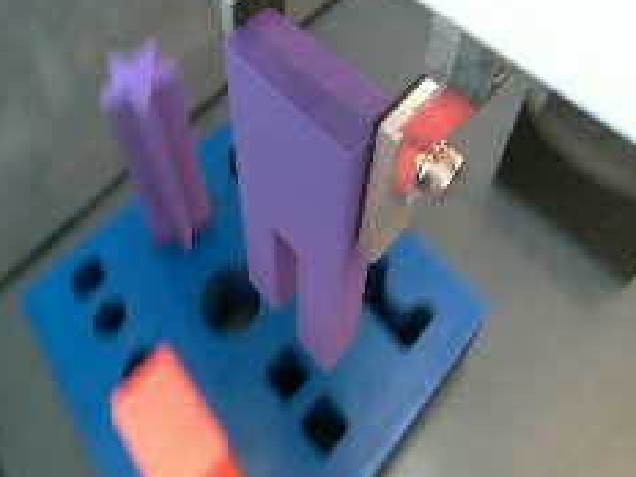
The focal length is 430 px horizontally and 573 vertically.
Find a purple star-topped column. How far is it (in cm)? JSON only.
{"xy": [143, 102], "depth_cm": 22.9}
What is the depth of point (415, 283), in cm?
28.8
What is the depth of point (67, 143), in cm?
38.2
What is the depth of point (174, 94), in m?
0.245
